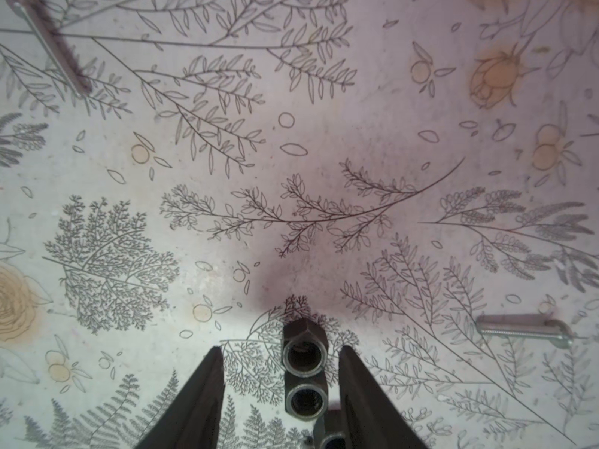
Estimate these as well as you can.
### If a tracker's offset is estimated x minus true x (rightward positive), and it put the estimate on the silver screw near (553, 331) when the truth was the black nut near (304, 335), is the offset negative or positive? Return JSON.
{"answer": "positive"}

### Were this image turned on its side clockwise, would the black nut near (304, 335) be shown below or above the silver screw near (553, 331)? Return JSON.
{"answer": "above"}

